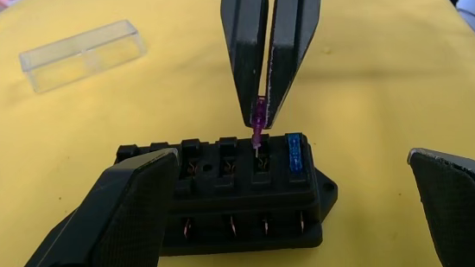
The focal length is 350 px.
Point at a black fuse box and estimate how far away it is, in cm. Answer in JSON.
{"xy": [241, 200], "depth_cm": 13.4}
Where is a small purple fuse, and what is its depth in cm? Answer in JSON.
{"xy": [258, 118], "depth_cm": 13.0}
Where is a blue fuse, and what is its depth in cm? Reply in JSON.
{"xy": [294, 151], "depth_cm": 14.5}
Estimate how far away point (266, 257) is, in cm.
14.5
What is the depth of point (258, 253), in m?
0.147
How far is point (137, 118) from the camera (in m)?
0.229
